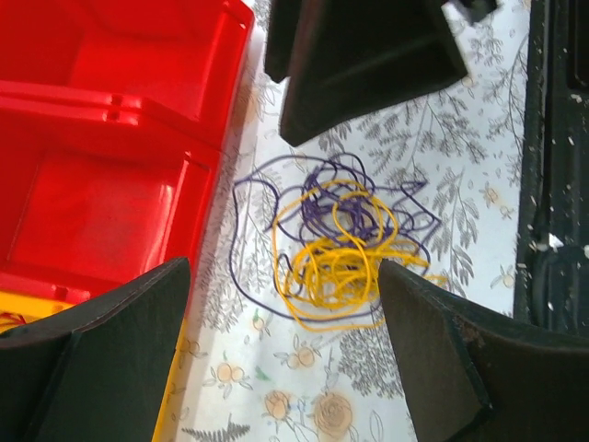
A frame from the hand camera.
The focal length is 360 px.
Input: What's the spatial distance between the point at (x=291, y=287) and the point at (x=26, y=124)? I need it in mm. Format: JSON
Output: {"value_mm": 223}
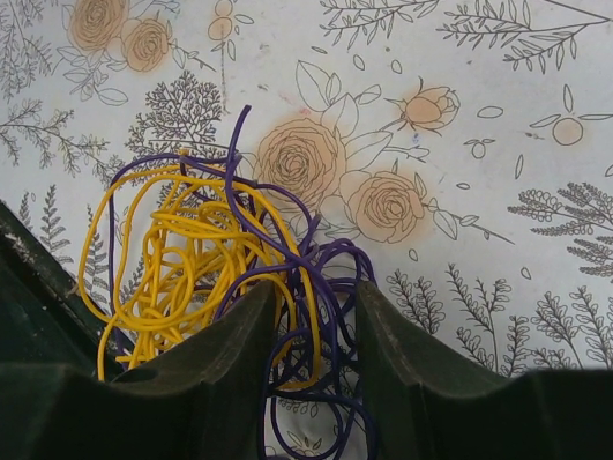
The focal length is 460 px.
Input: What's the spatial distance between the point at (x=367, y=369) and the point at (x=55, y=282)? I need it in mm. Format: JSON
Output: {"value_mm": 199}
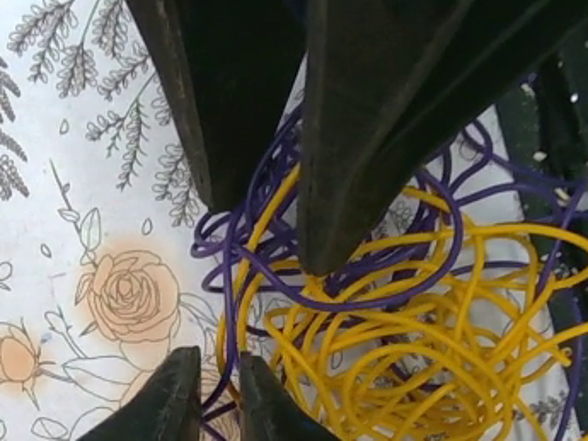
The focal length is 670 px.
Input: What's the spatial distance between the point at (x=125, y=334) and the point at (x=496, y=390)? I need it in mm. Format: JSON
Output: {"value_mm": 99}
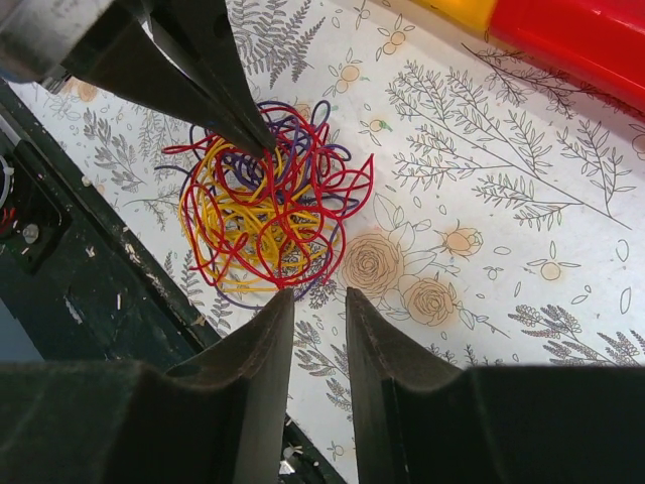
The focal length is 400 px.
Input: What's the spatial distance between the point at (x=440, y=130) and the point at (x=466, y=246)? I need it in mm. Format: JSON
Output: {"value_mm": 71}
